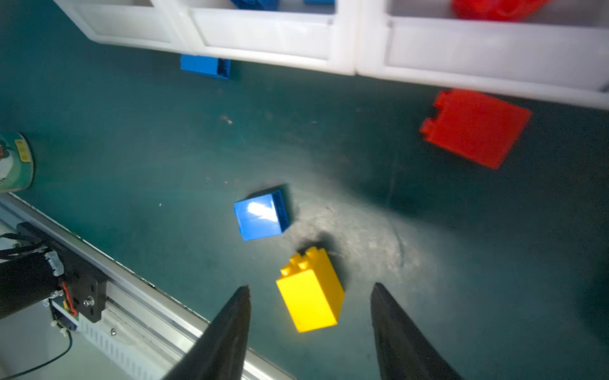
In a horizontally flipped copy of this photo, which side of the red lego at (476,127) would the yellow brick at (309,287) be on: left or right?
Right.
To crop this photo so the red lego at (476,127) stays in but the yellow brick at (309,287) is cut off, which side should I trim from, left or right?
Left.
